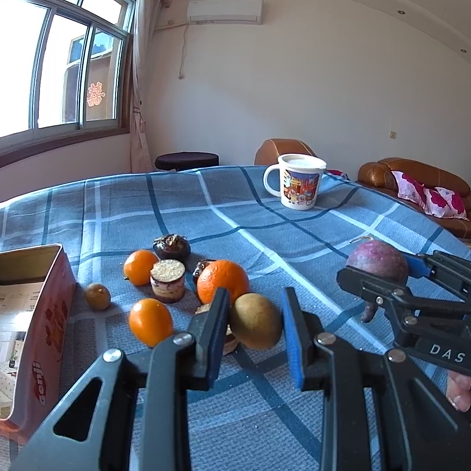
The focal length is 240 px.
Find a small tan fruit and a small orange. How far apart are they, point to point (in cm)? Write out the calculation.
Small tan fruit: at (256, 321), depth ≈ 10.1 cm
Small orange: at (226, 274), depth ≈ 19.3 cm
Gap in the image plane ≈ 2.5 cm
Depth gap = 19.3 − 10.1 = 9.2 cm
Total distance = √(gap in the image plane² + depth gap²) = √(2.5² + 9.2²) = 9.5 cm
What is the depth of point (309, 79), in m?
2.071
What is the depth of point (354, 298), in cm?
23.4
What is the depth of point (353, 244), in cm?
35.1
